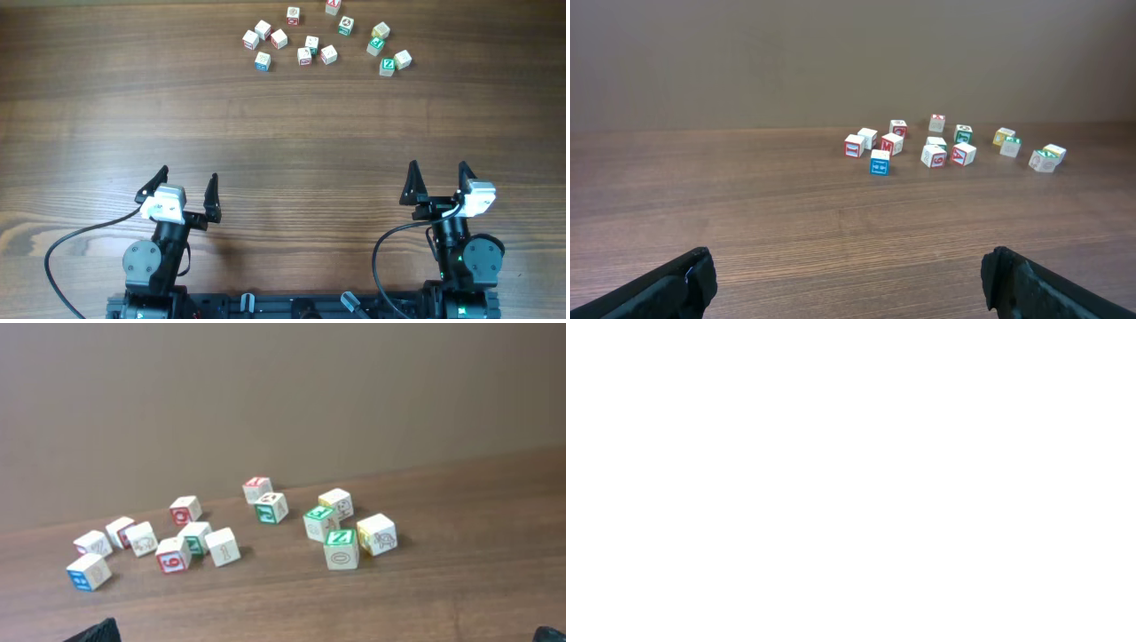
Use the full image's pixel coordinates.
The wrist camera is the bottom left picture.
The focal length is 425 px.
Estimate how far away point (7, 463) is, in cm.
65.0
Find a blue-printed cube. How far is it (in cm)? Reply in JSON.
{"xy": [87, 570], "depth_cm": 48.1}
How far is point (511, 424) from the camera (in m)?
0.589
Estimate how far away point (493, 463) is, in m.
0.586
